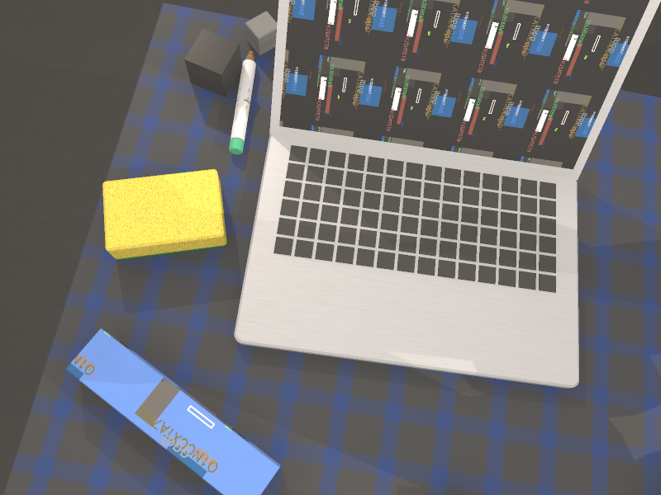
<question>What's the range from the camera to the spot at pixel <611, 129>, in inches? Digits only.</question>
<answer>23.5</answer>
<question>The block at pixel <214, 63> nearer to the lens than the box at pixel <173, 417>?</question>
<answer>no</answer>
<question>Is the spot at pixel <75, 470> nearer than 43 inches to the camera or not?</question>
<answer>yes</answer>
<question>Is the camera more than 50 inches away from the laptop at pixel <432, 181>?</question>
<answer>no</answer>
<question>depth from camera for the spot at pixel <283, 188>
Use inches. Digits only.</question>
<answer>21.2</answer>
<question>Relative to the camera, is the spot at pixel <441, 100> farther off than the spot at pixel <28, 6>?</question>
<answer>no</answer>
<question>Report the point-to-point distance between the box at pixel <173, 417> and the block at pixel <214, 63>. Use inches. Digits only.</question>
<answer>12.8</answer>
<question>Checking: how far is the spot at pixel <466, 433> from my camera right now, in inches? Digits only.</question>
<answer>19.4</answer>
